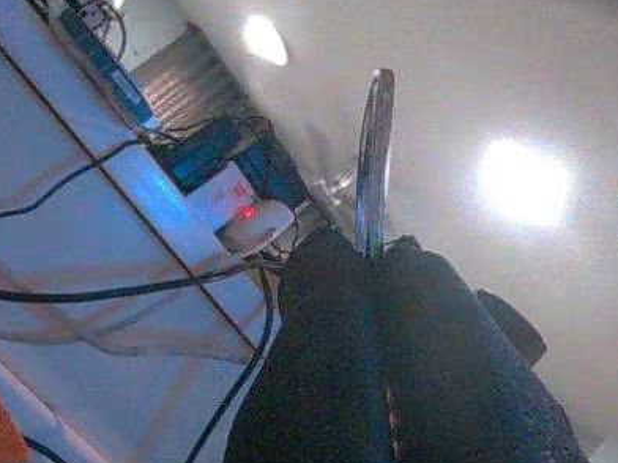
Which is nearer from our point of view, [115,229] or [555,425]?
[555,425]

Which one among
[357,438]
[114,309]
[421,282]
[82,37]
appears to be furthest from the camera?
[114,309]

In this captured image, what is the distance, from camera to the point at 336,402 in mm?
64

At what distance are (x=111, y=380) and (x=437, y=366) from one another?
1.804 ft

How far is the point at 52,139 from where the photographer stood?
51.6 centimetres

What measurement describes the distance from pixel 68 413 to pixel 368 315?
21.63 inches

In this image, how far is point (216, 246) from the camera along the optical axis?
0.560 metres

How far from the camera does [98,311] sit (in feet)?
1.822

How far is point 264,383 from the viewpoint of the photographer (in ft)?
0.230

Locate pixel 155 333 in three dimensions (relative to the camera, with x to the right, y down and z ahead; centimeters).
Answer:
(-13.9, 9.2, 57.9)

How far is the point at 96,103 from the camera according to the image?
1.672ft

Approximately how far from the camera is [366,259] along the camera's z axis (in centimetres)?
9.8

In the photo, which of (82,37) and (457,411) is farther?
(82,37)

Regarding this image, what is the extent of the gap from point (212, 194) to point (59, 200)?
5.94 inches

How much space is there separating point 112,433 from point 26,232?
0.199 meters

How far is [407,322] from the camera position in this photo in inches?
3.10

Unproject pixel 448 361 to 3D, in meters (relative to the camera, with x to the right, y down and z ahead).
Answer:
(0.015, 0.014, 0.070)

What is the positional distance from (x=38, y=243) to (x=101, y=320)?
0.286 ft

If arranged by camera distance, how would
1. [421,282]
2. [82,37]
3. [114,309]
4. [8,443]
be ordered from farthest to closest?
[114,309] → [82,37] → [8,443] → [421,282]

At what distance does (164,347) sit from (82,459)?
119mm

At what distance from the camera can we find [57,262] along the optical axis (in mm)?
533

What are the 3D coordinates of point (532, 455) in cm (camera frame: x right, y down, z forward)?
(2.1, 2.1, 6.0)

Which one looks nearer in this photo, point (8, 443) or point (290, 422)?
point (290, 422)
